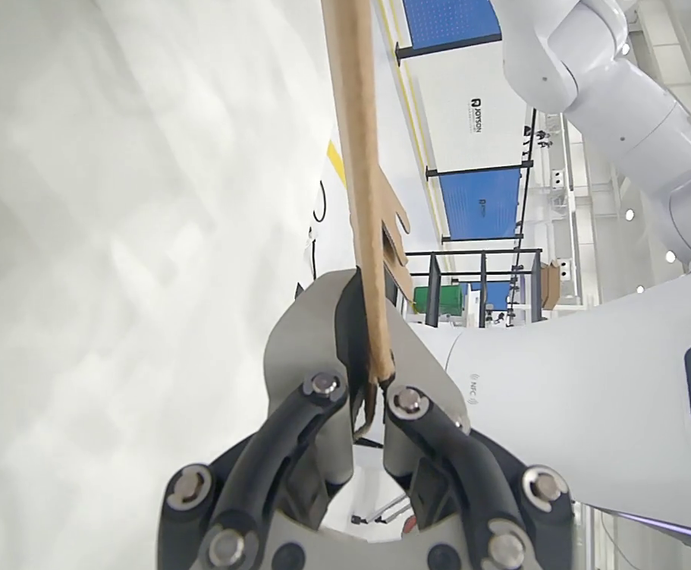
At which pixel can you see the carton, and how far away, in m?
(362, 126), 0.075 m

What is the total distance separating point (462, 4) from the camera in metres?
2.524

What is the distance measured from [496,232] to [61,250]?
4.532 m

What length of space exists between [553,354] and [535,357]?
20mm

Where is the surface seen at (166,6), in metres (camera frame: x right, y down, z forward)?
(-0.126, -0.195, 0.261)

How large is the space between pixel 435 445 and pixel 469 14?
328.8 centimetres

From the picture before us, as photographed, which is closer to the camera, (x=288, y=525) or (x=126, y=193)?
(x=288, y=525)

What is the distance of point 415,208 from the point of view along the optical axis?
349.8 cm

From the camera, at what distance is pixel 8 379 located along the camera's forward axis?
0.169 m

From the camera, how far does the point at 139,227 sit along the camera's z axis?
242mm

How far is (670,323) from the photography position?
31.7 centimetres

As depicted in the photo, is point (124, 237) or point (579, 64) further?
point (579, 64)

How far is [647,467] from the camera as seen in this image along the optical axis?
11.31 inches

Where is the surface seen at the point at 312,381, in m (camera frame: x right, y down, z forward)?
(-0.008, 0.024, 0.090)

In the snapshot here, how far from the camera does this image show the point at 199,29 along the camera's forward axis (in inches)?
11.50

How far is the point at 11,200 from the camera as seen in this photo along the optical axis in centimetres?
17.4

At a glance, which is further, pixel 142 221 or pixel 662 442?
pixel 662 442

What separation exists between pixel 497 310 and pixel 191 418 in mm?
3455
